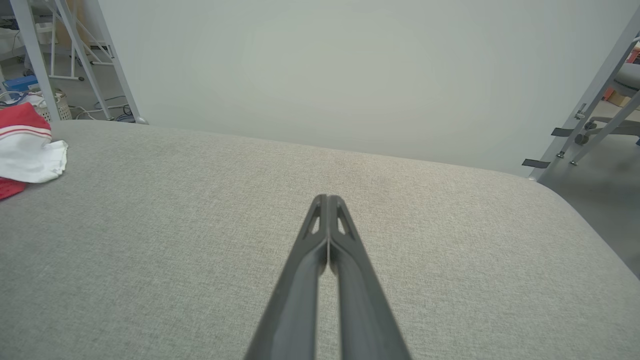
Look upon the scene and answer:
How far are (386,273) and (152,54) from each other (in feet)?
2.562

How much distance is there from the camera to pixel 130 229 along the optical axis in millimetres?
269

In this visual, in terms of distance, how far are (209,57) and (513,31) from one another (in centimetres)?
68.8

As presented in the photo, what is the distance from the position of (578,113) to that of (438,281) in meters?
0.613

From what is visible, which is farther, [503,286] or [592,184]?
[592,184]

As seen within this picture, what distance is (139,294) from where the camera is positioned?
0.215 m

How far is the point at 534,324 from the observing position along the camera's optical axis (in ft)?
0.715

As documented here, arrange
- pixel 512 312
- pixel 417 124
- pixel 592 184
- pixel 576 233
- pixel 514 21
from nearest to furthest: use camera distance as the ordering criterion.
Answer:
pixel 512 312 → pixel 576 233 → pixel 514 21 → pixel 417 124 → pixel 592 184

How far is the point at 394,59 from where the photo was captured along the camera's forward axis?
0.545 metres

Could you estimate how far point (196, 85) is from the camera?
0.675 metres

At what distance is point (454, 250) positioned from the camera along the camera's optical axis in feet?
0.909

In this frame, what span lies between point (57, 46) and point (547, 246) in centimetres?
330.6

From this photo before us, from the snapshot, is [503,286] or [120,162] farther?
[120,162]

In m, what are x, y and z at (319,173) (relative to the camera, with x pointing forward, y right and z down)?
(0.378, 0.000, -0.008)

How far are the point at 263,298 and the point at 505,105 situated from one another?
650 millimetres

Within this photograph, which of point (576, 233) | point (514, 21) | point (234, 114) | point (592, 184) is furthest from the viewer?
point (592, 184)

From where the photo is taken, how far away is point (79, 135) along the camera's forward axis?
44.2 centimetres

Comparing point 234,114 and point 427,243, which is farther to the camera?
point 234,114

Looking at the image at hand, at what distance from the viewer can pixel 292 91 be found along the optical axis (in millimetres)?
632

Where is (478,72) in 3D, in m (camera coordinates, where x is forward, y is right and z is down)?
(0.528, 0.349, -0.234)

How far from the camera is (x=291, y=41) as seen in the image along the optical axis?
561mm

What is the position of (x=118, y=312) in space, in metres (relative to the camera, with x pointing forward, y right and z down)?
(0.203, -0.172, 0.115)

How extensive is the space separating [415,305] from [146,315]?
0.776ft
